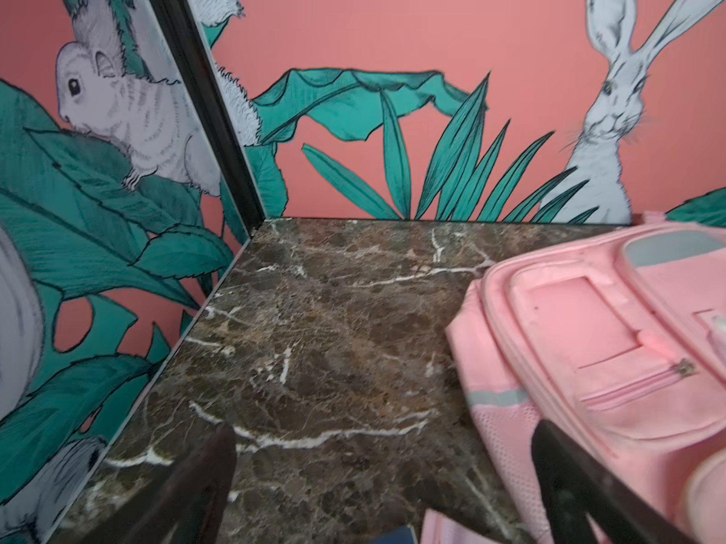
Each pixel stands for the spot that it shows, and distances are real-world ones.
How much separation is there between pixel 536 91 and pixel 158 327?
0.549 meters

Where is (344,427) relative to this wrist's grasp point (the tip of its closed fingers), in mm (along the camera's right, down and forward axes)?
(-21, 81, 183)

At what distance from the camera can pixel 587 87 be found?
0.356 m

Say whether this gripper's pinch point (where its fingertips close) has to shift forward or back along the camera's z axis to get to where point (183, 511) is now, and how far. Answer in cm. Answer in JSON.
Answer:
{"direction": "back", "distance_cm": 1.9}

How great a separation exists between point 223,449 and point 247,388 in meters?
0.245

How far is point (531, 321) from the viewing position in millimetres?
263

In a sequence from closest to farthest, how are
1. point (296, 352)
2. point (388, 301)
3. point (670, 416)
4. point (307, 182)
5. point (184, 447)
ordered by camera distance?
point (670, 416) → point (184, 447) → point (296, 352) → point (388, 301) → point (307, 182)

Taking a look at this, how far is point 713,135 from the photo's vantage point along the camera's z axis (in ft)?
1.183

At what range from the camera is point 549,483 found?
0.276 feet

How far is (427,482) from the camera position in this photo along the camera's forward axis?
0.241m

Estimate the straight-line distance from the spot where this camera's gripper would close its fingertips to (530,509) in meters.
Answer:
0.168

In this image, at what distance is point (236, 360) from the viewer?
34.2cm

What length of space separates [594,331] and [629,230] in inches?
6.31

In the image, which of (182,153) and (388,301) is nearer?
(388,301)

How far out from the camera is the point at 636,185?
1.360 ft

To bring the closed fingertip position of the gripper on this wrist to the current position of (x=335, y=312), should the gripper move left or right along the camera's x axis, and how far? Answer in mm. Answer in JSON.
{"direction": "left", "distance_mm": 37}

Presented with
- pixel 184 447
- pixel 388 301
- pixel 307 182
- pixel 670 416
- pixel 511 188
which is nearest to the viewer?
pixel 670 416

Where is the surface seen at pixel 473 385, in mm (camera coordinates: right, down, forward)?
(89, 84, 241)

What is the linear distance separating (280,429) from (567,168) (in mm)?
477

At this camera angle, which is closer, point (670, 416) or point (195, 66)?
point (670, 416)

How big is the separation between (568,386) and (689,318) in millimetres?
138

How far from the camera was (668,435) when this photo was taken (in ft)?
0.642

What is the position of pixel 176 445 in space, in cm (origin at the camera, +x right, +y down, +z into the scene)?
(-16.4, 14.4, 28.8)

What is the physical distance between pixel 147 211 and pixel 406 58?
0.357 meters

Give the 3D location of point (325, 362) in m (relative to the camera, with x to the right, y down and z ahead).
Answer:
(-0.038, 0.088, 0.326)

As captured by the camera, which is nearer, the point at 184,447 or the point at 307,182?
the point at 184,447

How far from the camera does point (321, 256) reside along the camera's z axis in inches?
17.50
